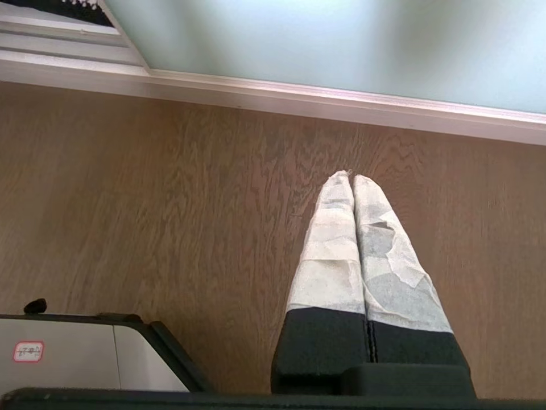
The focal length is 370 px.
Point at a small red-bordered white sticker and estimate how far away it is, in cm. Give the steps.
Location: (30, 348)
Edges: (13, 351), (42, 351)
Apparent size = 42 - 13 = 29 px
Actual size ≈ 3.4 cm
Distance from the camera = focal length × actual size / apparent size = 370 × 3.4 / 29 = 43.4 cm
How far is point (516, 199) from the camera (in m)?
0.75
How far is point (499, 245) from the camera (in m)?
0.72
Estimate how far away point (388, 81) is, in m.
0.66
